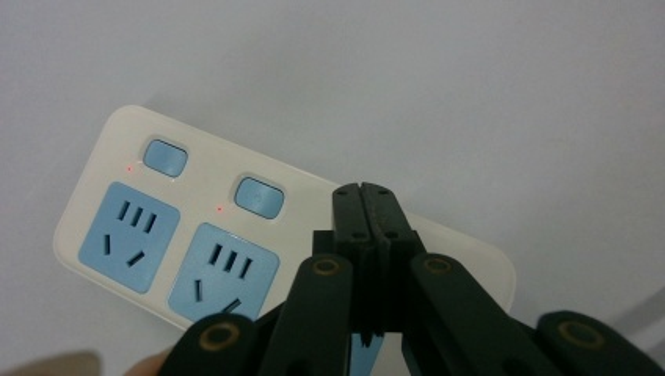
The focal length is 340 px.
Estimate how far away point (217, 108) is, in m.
0.168
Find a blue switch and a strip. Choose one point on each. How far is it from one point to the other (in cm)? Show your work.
Blue switch: pixel (259, 195), depth ≈ 12.7 cm
Strip: pixel (101, 180), depth ≈ 13.7 cm
Offset in the image plane ≈ 6.7 cm
Depth offset = 13.7 - 12.7 = 1.0 cm
Straight-line distance = √(offset in the image plane² + depth offset²) = √(6.7² + 1.0²) = 6.8 cm
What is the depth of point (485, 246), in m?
0.116
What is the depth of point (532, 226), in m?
0.140
